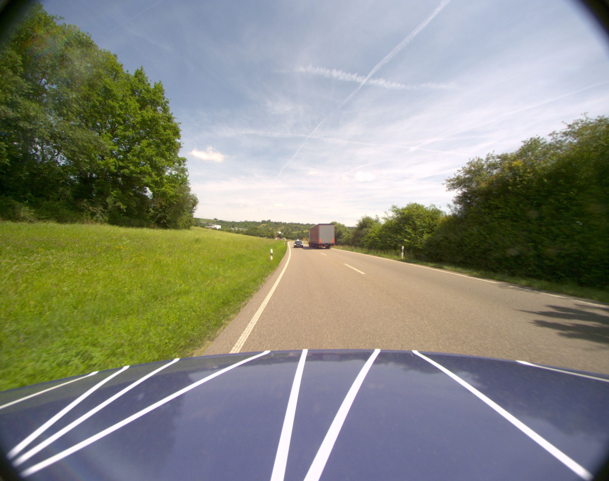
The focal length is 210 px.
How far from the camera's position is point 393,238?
19137mm

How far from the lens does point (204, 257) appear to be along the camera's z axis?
42.6 ft

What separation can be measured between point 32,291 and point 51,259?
361cm

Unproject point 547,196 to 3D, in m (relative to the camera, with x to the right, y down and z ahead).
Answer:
(9.18, -1.75, 8.11)

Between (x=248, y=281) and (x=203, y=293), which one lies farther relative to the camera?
(x=248, y=281)

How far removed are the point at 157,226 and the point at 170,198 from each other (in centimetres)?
703

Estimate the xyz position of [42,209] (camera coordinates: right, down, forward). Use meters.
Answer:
(-19.13, -2.40, 15.56)

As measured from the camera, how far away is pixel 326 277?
943 centimetres

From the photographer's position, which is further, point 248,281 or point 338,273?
point 338,273

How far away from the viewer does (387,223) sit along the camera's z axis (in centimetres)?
2339

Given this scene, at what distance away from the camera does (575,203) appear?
23.9ft

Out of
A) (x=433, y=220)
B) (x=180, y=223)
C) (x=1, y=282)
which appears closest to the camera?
(x=1, y=282)

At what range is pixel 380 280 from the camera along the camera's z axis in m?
8.53

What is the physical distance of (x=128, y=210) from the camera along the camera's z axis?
2367 centimetres

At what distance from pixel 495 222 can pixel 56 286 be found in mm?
15979

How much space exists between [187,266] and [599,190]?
607 inches

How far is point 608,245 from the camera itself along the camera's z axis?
620 centimetres

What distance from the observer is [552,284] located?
7.28 meters

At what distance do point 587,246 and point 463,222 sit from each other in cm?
588

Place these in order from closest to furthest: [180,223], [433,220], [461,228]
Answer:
[461,228], [433,220], [180,223]

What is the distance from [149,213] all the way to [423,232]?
35.4 meters

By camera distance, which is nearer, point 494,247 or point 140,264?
point 140,264

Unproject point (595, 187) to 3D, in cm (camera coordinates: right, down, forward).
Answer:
(962, -185, 709)
